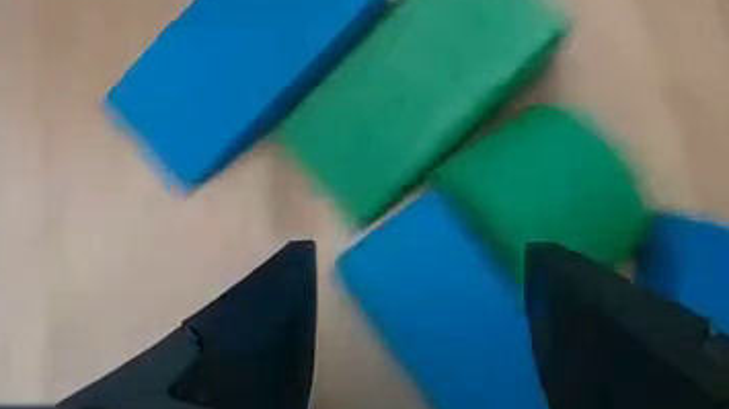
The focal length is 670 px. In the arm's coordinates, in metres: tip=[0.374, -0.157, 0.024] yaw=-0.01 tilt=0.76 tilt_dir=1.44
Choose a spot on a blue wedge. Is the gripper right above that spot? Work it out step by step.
Blue wedge: pixel (467, 336)
Spot straight below the gripper: (404, 300)
Gap right in the picture ≈ 0.011 m
Gap up in the picture ≈ -0.006 m
Picture right, in the arm's axes = (cos(yaw), sin(yaw)) = (cos(-0.01), sin(-0.01)) = (1.000, -0.010)
Picture up, in the arm's axes = (-sin(yaw), cos(yaw)) = (0.010, 1.000)
Move = gap right × picture right + gap up × picture up = 0.011 × (1.000, -0.010) + (-0.006) × (0.010, 1.000) = (0.011, -0.006) m
Target = tip + move = (0.374, -0.157) + (0.011, -0.006) = (0.385, -0.163) m
Distance to move = √(0.011² + (-0.006)²) = 0.013 m
Lined up (within 0.02 m)? 0.013 < 0.02, so yes
